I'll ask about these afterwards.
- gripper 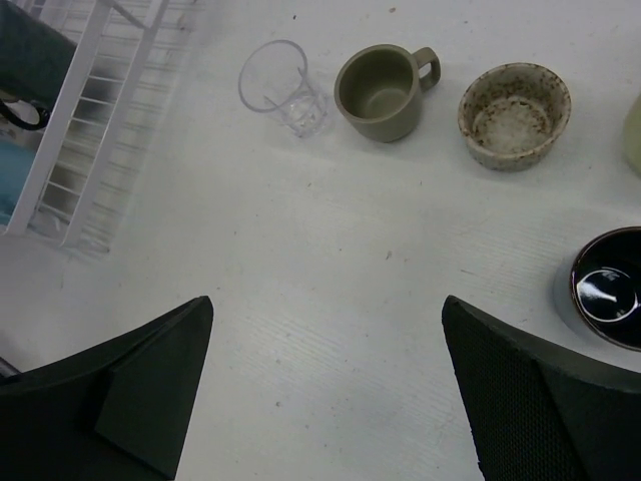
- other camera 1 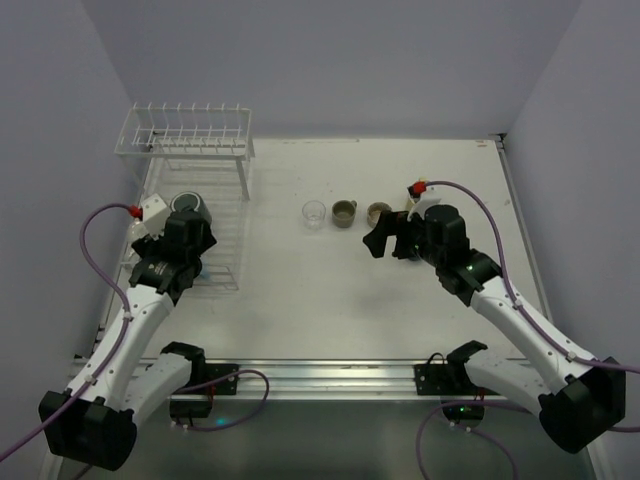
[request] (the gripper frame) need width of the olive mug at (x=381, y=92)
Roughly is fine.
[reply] Something like 7cm.
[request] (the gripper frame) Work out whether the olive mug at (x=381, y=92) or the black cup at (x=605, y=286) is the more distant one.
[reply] The olive mug lies farther out.
